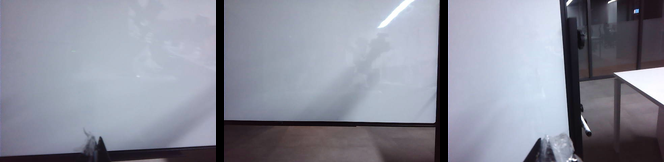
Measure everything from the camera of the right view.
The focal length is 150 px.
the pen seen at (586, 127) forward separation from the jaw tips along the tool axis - 0.249m
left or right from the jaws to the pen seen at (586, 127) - Right
